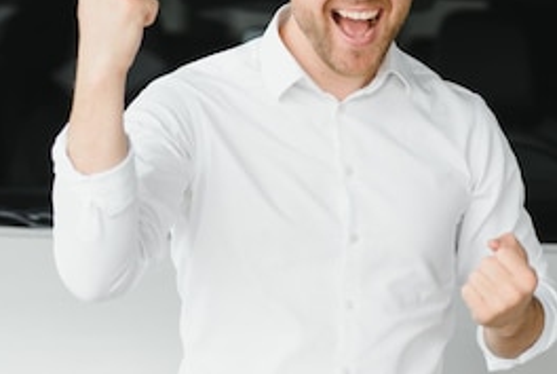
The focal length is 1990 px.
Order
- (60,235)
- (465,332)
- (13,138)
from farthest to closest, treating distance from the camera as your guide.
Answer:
(13,138) → (465,332) → (60,235)

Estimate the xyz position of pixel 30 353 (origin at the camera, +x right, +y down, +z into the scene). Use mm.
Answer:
(-270, 181, 2171)

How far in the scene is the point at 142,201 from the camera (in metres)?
1.76

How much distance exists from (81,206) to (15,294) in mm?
715

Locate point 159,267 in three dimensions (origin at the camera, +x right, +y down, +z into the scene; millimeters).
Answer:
(-146, 98, 2432)

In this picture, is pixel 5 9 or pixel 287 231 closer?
pixel 287 231

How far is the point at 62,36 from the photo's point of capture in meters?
3.22

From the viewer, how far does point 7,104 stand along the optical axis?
10.3ft

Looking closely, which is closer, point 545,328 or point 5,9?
point 545,328

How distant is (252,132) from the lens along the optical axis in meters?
1.83

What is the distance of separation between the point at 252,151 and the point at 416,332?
0.23 m

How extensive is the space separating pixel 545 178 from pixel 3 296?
88 cm

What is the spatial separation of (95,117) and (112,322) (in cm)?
66

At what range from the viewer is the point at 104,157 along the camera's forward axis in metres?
1.63

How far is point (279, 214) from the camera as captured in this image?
1.81 m

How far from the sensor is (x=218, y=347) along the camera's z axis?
1.82 metres

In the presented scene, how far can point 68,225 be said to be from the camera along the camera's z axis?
1.66 m

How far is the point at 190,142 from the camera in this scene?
5.99ft

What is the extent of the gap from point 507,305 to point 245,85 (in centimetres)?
35

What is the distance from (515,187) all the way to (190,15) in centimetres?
126

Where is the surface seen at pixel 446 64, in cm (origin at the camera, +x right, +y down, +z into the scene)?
(26, -19, 310)

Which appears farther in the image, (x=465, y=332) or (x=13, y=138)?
(x=13, y=138)

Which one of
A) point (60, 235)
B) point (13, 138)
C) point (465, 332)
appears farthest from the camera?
point (13, 138)
